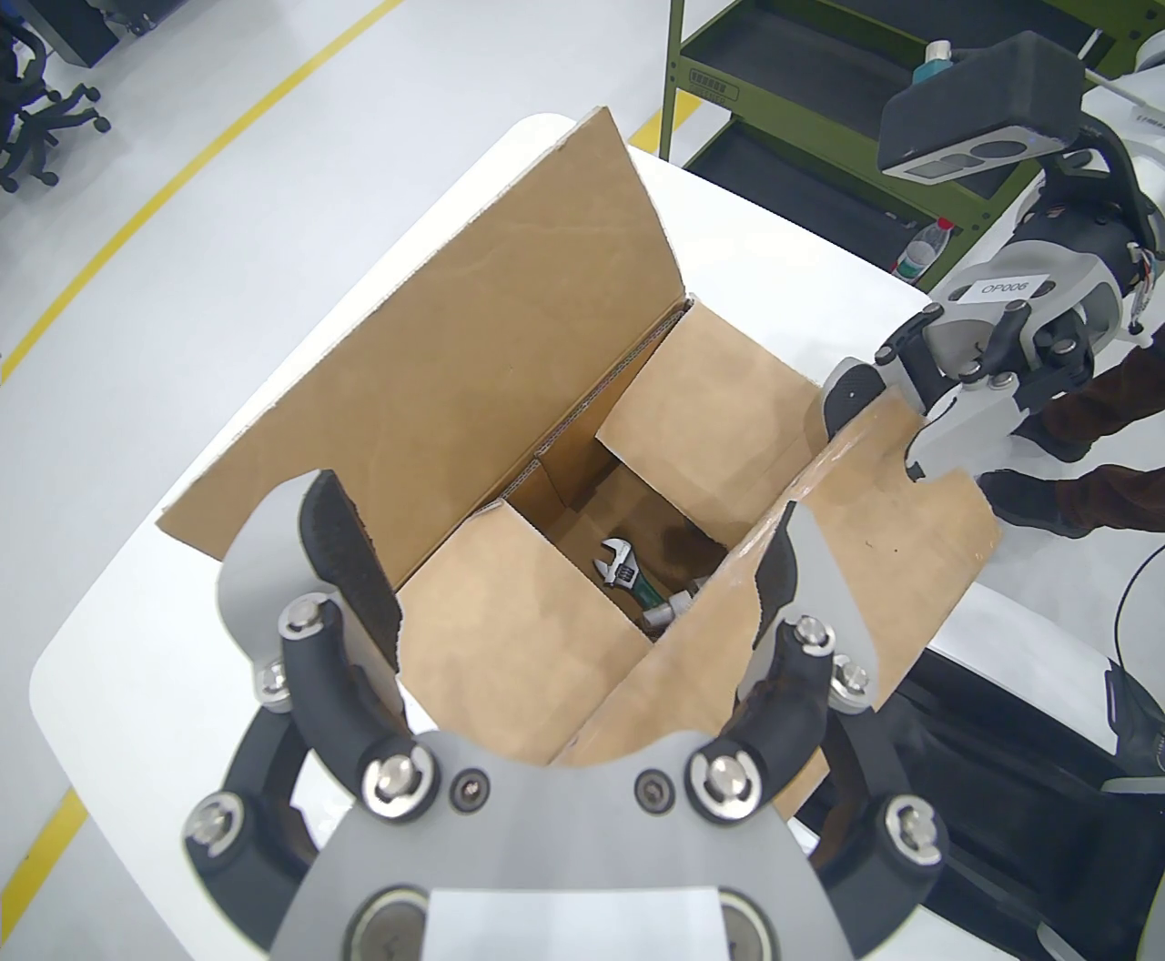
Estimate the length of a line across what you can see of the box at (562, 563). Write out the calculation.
Actual size ≈ 30.9 cm
Opposite edges: (423, 705), (769, 353)
Apparent size = √((769 − 423)² + (705 − 353)²) = 494 px
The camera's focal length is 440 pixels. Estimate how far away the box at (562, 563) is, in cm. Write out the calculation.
Distance = focal length × actual size / apparent size = 440 × 30.9 / 494 = 27.5 cm
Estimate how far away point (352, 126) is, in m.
1.542
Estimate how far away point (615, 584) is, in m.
0.390
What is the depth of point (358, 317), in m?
0.512
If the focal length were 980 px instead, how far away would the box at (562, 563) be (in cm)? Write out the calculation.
Distance = focal length × actual size / apparent size = 980 × 30.9 / 494 = 61.3 cm
